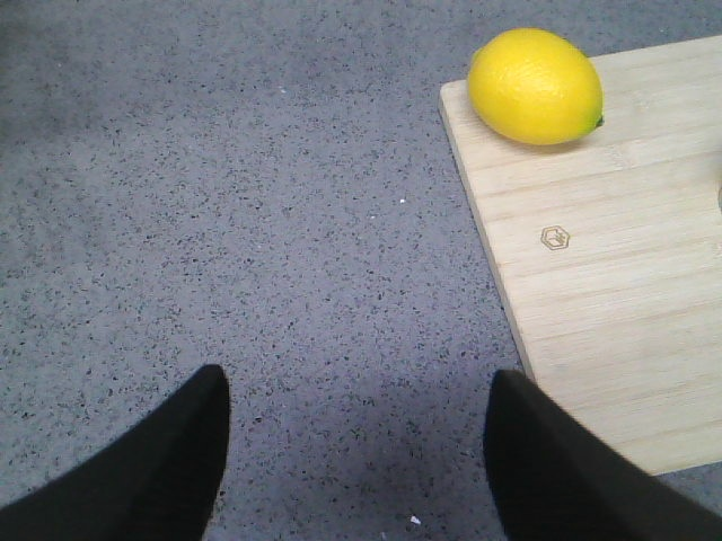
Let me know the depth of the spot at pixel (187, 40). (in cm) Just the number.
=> 45.9
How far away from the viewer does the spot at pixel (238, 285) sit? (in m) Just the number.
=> 0.359
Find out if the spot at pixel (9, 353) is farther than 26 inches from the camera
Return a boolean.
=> False
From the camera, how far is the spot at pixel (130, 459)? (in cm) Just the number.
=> 8.0
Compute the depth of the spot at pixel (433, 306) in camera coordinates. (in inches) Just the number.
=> 13.7
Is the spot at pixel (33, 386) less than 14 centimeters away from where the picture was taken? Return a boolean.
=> False
